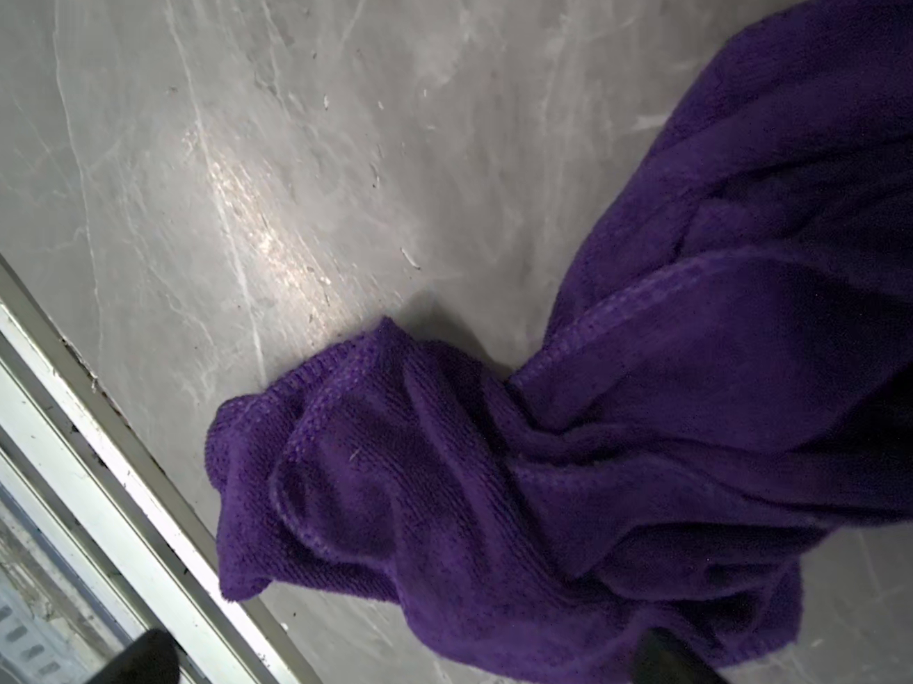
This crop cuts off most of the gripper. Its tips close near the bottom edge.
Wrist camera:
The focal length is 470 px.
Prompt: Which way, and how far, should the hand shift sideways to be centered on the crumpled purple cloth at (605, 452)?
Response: My estimate is 0.055 m right.

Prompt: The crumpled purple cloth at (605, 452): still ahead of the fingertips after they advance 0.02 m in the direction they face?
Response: Yes

